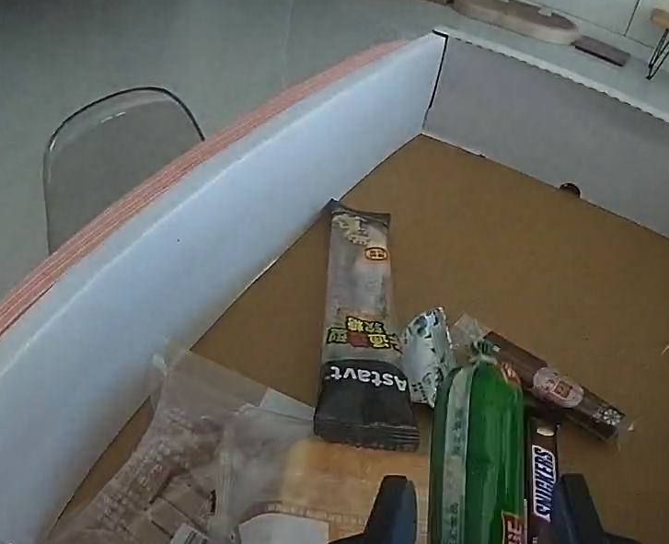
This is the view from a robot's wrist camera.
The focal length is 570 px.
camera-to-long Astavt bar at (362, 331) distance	267 mm
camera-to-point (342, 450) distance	208 mm
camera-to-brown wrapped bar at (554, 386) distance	287 mm
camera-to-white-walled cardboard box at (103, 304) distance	222 mm
